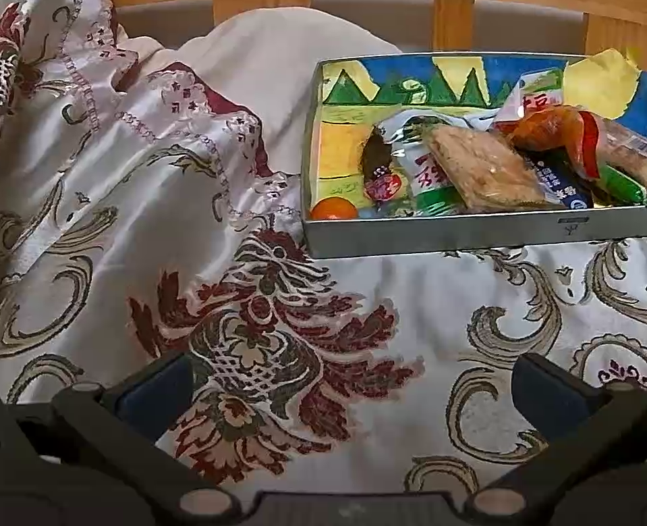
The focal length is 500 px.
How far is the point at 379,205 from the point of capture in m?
0.37

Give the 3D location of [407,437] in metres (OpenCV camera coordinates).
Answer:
(0.037, 0.079, 0.215)

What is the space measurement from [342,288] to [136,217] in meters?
0.13

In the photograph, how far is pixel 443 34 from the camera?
520mm

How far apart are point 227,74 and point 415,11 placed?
23.8cm

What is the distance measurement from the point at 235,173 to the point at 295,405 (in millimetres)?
213

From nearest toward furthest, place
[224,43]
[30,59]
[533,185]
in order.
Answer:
[533,185] → [30,59] → [224,43]

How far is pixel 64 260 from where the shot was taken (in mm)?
244

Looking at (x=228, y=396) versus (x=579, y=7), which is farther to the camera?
(x=579, y=7)

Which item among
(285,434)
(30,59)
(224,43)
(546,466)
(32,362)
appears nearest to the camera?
(546,466)

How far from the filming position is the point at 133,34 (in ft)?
1.84

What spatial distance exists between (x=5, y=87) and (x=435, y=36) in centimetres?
44.9

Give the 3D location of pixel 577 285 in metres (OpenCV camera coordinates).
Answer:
(0.161, 0.016, 0.290)

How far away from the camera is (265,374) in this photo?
249mm

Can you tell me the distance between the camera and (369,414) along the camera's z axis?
0.23 meters

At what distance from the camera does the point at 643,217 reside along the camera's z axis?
305 mm

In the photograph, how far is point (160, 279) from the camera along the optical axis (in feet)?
0.92

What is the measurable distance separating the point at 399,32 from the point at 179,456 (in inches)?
20.00

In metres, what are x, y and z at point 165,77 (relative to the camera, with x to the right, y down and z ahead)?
(-0.134, -0.153, 0.384)

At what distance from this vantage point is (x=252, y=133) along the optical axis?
406 mm

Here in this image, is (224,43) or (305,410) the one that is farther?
(224,43)

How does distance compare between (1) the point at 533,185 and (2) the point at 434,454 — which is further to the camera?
(1) the point at 533,185

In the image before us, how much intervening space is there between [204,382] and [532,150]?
30.3cm
